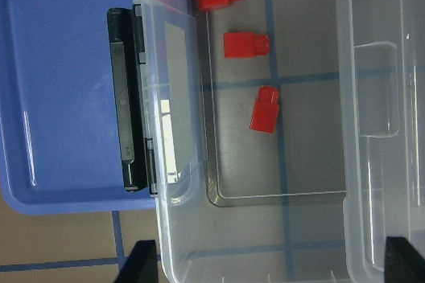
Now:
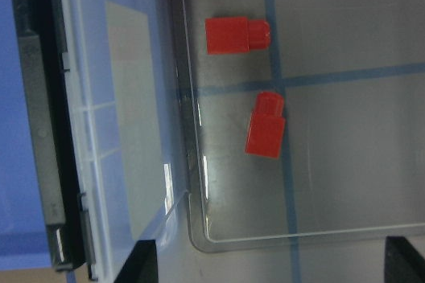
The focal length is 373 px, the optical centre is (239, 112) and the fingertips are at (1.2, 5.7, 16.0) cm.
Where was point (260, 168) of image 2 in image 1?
[261, 143]
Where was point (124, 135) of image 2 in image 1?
[173, 105]
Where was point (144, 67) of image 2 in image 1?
[182, 64]
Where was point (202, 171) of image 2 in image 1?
[217, 145]
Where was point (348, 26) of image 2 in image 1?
[326, 40]
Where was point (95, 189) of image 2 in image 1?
[157, 135]
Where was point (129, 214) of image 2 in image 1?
[174, 157]
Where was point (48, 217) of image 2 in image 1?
[123, 155]
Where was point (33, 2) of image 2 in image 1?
[120, 22]
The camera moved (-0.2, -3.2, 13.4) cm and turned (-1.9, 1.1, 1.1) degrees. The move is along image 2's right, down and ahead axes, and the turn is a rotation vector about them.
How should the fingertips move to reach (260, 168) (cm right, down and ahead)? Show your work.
Match in image 1: (261, 143)
Lens distortion: small
Without the rotation = (261, 143) rotated by (1.9, -1.1, -1.1) degrees = (254, 130)
Parallax in y = 130 - 168 = -38 px
Pixels from centre = 130 - 112 = 18 px
Depth = (focal length · move down - pixels from centre · move ahead) / parallax = (373 · (-3.2) - 18 · 13.4) / (-38) = (-1193.6 - 241.2) / (-38) = -1434.8 / (-38) = 37.8 cm
Right of the camera = (x - centre x) · depth / focal length = (260 - 239) · 37.8 / 373 = 2.1 cm
Down from the camera = (y - centre y) · depth / focal length = (168 - 112) · 37.8 / 373 = 5.7 cm
Offset = (right, down, depth) - fingertips = (2.1, 5.7, 37.8) - (1.2, 5.7, 16.0) = (0.9, 0.0, 21.8) cm
Would the fingertips close on that exact spot? no
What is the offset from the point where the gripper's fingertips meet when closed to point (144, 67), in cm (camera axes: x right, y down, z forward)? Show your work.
Match in image 1: (182, 64)
Lens distortion: small
Without the rotation = (182, 64) rotated by (1.9, -1.1, -1.1) degrees = (173, 52)
Parallax in x = 173 - 144 = 29 px
Pixels from centre = 173 - 239 = -66 px
Depth = (focal length · move right - pixels from centre · move ahead) / parallax = (373 · (-0.2) - (-66) · 13.4) / 29 = (-74.6 - (-884.4)) / 29 = 809.8 / 29 = 27.9 cm
Right of the camera = (x - centre x) · depth / focal length = (144 - 239) · 27.9 / 373 = -7.1 cm
Down from the camera = (y - centre y) · depth / focal length = (67 - 112) · 27.9 / 373 = -3.4 cm
Offset = (right, down, depth) - fingertips = (-7.1, -3.4, 27.9) - (1.2, 5.7, 16.0) = (-8.3, -9.1, 11.9) cm
Would the fingertips close on that exact spot? no
